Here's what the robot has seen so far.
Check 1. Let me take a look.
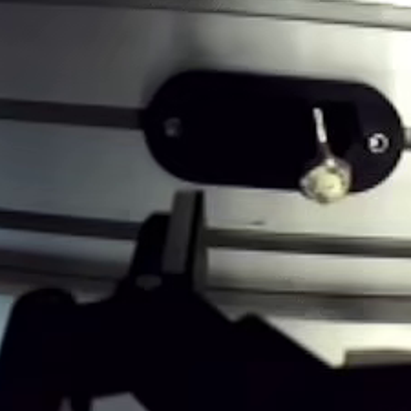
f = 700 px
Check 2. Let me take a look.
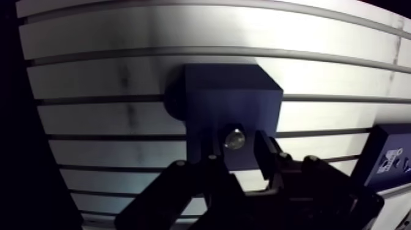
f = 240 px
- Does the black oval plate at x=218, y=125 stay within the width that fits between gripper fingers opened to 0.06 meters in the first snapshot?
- Yes.
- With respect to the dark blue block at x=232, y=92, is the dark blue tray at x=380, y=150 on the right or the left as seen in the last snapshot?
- Right.
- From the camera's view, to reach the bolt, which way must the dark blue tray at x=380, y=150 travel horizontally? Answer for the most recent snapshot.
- Left.
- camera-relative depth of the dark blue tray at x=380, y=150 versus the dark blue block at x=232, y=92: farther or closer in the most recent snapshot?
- Farther.
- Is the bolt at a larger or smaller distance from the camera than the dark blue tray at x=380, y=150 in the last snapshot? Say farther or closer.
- Closer.
